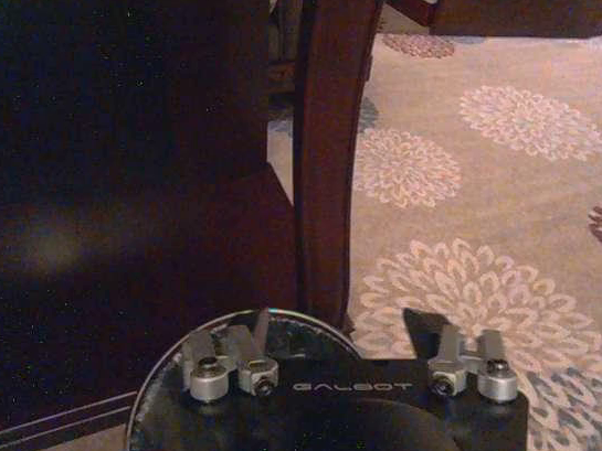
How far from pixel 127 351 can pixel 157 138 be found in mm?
354

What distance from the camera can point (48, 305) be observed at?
64.7 centimetres

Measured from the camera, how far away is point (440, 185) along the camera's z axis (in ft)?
3.37

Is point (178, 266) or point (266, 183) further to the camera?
point (266, 183)

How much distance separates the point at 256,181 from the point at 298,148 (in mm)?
424

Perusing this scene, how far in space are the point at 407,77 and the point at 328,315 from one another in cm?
109.0

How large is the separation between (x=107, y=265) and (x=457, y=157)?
0.87 metres

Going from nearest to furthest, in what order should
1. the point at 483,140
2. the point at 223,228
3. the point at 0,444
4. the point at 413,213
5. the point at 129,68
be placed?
the point at 0,444 < the point at 129,68 < the point at 223,228 < the point at 413,213 < the point at 483,140

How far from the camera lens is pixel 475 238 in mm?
905

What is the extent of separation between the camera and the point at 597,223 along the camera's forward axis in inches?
38.26

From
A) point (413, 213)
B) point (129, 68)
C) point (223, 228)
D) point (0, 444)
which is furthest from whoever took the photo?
point (413, 213)

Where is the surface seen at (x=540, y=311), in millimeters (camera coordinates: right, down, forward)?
(441, 159, 776)

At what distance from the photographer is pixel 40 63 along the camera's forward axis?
593 mm

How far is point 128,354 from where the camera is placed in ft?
1.98

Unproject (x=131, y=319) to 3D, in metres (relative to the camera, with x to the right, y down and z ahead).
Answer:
(-0.249, 0.138, 0.645)

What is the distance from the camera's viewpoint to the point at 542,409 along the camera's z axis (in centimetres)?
64.1

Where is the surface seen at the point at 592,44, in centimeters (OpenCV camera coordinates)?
(129.9, -80.9, 185.3)

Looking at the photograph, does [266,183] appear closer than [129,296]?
No

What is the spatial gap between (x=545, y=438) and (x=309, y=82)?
0.60 meters

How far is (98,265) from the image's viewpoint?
70.3 cm

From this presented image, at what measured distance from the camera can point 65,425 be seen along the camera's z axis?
55.5 centimetres

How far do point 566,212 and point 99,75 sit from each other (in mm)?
1004
